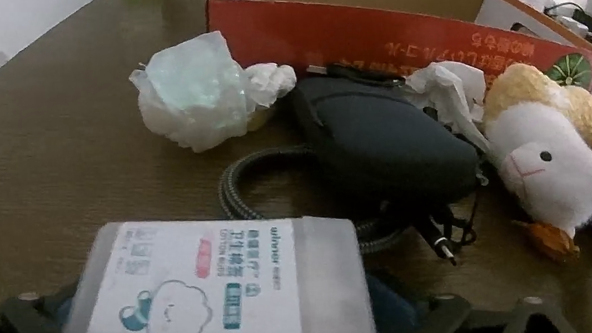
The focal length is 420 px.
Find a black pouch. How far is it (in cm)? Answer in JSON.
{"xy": [380, 144], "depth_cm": 15.4}
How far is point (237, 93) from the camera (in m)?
0.205
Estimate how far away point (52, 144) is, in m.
0.247
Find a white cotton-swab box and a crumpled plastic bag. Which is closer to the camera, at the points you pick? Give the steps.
White cotton-swab box: pixel (219, 288), depth ~ 10.7 cm
Crumpled plastic bag: pixel (194, 99), depth ~ 19.9 cm
Compare the depths: 10.7 < 19.9
Closer to the camera: white cotton-swab box
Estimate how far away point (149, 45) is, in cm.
39.0
